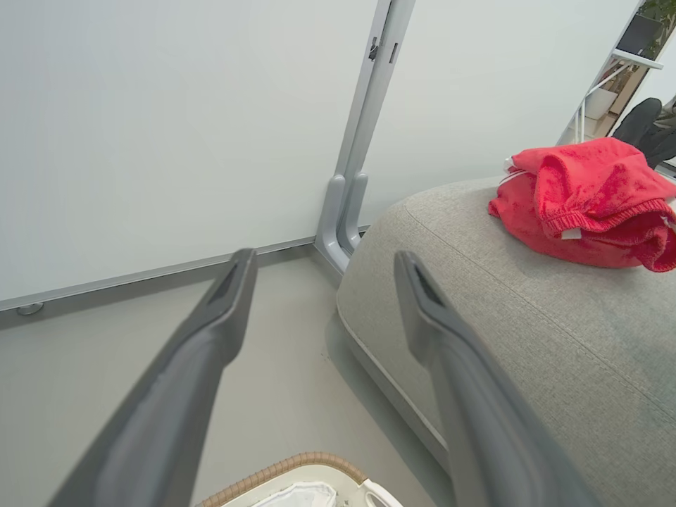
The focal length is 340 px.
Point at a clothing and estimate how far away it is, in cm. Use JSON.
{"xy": [585, 203], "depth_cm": 33.3}
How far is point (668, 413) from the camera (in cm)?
27.5
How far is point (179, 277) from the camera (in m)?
0.715
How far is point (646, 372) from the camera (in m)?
0.295
